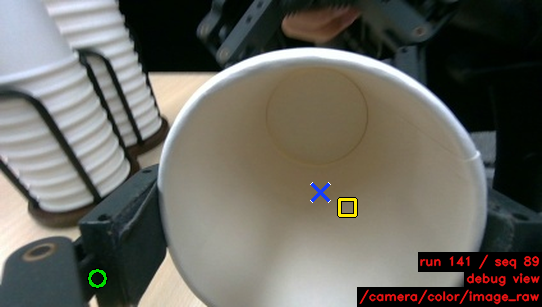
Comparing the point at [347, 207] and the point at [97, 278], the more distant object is the point at [347, 207].
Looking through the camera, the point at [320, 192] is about 0.12 meters away.
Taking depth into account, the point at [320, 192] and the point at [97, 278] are 0.08 meters apart.
